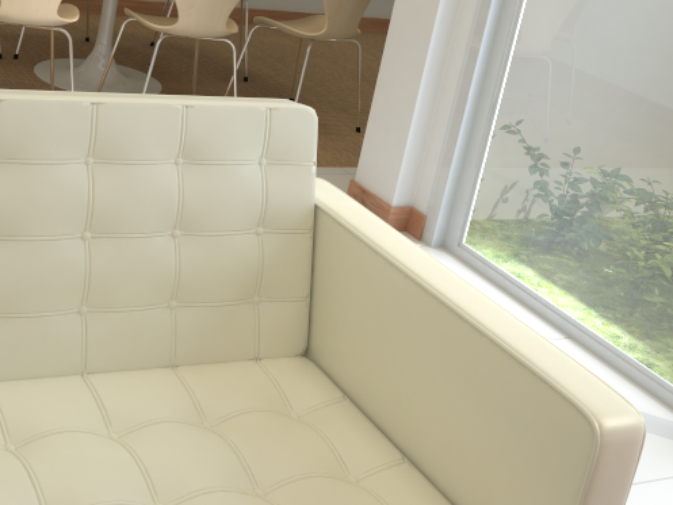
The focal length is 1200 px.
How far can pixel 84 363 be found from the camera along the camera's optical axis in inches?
85.3

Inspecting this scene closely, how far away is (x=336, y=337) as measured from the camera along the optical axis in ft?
7.73

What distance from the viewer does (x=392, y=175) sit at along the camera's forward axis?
14.6 ft

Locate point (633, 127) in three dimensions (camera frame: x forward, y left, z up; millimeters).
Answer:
(3721, -893, 382)

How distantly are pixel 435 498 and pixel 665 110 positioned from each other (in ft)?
6.28

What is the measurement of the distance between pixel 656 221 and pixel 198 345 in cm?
185

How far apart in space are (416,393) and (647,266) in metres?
1.75

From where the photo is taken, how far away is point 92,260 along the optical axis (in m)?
2.14

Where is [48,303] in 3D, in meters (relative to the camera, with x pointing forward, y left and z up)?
(2.11, 0.51, -0.09)

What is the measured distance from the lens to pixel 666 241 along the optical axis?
12.0ft

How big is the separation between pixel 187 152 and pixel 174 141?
0.04m

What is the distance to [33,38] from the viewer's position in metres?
6.04

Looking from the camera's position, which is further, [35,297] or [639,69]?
[639,69]

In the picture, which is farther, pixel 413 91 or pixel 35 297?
pixel 413 91

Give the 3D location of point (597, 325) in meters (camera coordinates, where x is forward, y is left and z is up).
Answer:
(3.89, -0.81, -0.22)

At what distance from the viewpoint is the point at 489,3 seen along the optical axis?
162 inches

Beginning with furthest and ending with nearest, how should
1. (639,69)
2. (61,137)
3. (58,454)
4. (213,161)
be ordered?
(639,69) → (213,161) → (61,137) → (58,454)

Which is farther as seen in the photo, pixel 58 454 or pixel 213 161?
pixel 213 161

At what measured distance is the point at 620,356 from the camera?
382 cm

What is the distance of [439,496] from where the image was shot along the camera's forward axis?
2096mm

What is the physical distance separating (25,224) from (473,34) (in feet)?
8.10

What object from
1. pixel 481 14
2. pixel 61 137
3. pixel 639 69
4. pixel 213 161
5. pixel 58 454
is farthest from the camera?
pixel 481 14

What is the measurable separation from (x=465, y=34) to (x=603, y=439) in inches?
103
